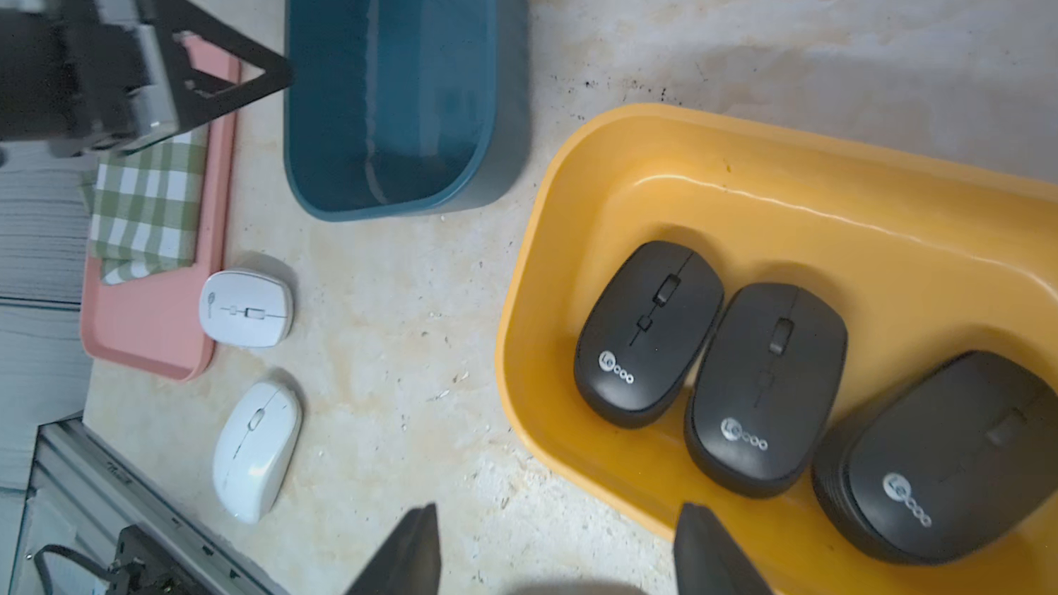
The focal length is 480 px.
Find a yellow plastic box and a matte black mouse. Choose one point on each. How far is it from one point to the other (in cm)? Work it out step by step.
Yellow plastic box: at (953, 257), depth ≈ 21.1 cm
Matte black mouse: at (651, 316), depth ≈ 23.9 cm
Offset across the image ≈ 13.2 cm
Depth offset = 23.9 − 21.1 = 2.8 cm
Total distance = √(offset across the image² + depth offset²) = √(13.2² + 2.8²) = 13.5 cm
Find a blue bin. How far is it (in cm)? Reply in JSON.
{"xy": [407, 130], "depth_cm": 34.4}
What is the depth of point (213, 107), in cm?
25.3
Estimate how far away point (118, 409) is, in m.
0.489
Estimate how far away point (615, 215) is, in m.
0.275
